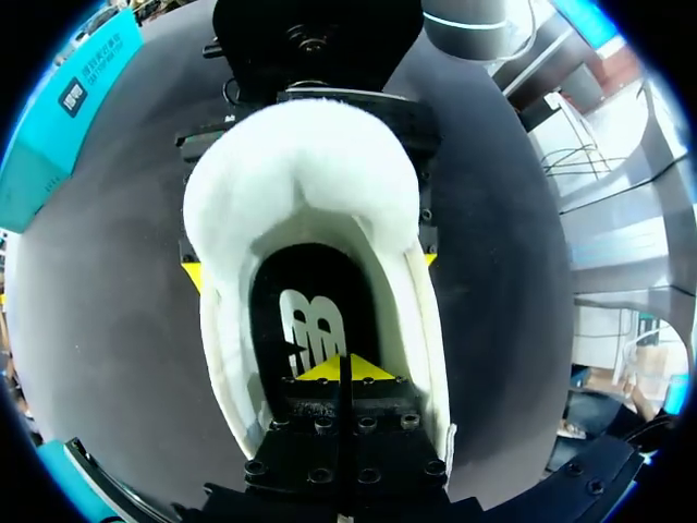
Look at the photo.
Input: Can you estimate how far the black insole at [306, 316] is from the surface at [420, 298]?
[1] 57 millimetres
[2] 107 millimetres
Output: [1] 57 millimetres
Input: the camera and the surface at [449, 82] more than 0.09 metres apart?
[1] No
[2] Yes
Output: [2] Yes
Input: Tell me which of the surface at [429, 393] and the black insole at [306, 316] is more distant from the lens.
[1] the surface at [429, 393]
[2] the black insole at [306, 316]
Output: [2] the black insole at [306, 316]
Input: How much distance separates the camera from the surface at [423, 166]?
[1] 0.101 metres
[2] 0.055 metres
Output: [1] 0.101 metres
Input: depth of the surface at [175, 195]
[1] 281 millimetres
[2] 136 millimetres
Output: [2] 136 millimetres
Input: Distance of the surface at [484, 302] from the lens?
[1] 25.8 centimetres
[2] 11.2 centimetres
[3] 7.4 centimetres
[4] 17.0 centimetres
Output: [4] 17.0 centimetres
